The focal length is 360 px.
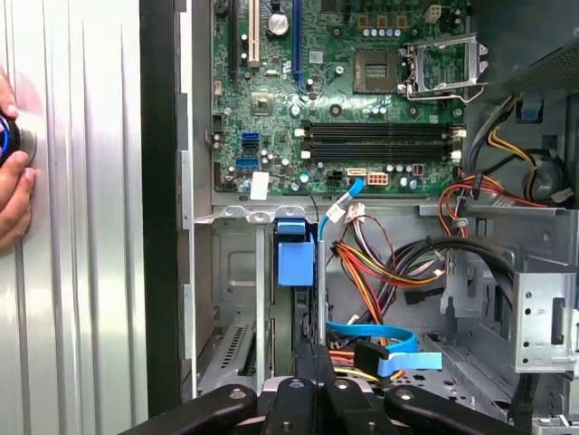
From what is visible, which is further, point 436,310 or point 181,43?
point 436,310

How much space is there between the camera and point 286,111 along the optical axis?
0.345 meters

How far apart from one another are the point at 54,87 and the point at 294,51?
0.249 meters

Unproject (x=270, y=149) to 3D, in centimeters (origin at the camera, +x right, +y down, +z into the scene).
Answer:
(-1.9, -7.1, 34.7)

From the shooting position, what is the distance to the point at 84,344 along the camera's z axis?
0.381m

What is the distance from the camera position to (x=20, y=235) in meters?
0.361

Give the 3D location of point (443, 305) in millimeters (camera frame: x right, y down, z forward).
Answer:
(136, 73, 313)

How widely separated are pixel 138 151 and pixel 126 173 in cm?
2.6

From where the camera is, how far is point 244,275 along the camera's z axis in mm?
370

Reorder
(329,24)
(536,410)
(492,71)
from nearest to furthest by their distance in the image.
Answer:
(536,410) < (492,71) < (329,24)

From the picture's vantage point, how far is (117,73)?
363 mm

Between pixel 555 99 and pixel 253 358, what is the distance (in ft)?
1.220

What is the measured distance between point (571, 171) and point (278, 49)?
310 mm

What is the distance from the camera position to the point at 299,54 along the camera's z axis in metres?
0.336

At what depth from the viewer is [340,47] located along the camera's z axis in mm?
342

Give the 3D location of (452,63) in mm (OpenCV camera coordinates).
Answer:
(157, -152, 341)

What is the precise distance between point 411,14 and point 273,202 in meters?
0.223

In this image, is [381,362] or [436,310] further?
[436,310]

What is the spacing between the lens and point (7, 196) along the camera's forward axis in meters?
0.339

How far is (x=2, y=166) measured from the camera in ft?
1.120

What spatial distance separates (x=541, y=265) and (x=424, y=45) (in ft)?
0.724

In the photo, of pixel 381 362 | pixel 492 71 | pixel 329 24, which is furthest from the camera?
pixel 329 24

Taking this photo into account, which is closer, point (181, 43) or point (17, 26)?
point (181, 43)
